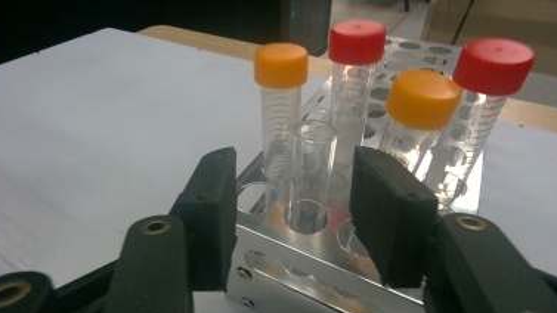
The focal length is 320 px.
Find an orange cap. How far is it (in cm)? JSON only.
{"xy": [281, 58], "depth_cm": 11.7}
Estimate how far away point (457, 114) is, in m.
0.115
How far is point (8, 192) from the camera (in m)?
0.249
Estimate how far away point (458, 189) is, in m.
0.141
